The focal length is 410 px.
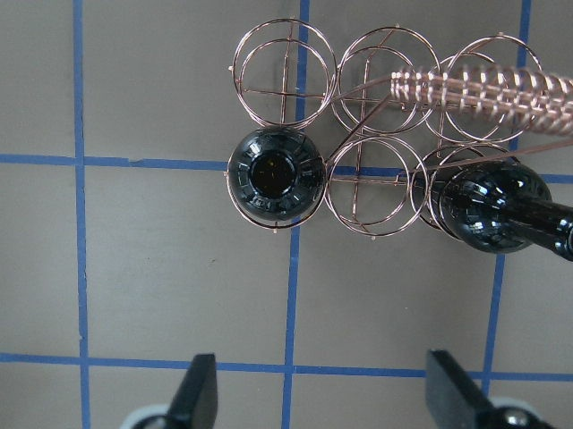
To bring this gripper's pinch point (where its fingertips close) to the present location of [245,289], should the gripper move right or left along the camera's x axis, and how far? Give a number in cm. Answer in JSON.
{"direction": "left", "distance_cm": 6.4}

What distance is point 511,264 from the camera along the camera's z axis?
477mm

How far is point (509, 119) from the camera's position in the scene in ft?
0.458

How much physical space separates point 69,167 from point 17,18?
0.547ft

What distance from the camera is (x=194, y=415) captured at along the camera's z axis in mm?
115

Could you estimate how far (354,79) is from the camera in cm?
45.1

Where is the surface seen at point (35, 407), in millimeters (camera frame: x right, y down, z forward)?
(-314, 241, 503)

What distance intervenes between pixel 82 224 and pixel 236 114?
21.6cm

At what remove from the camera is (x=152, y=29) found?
1.452ft

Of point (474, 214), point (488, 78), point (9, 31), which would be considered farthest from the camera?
point (9, 31)

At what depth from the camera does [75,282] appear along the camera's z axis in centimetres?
48.1

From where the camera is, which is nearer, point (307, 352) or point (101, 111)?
point (101, 111)

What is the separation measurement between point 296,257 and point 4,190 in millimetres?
341

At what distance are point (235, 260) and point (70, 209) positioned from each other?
0.644 feet

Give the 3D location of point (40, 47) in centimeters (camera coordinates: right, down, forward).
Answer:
(-27.1, -17.8, 44.5)

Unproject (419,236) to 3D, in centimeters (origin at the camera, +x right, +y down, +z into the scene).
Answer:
(14.6, 2.8, 47.3)

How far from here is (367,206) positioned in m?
0.468

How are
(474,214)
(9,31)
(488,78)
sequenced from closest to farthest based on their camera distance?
(488,78) → (474,214) → (9,31)

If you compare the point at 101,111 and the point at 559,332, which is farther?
the point at 559,332

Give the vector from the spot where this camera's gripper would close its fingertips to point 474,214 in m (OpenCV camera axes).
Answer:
(0.123, -0.058, 0.141)

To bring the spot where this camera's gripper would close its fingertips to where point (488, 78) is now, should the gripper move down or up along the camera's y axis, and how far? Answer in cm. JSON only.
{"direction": "up", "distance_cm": 10.5}

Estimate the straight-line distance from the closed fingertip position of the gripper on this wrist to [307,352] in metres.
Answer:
0.349

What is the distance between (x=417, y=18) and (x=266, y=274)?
0.328 meters

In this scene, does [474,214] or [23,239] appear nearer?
[474,214]

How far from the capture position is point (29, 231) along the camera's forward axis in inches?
18.60

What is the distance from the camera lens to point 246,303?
484mm

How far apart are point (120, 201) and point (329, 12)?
1.016 ft
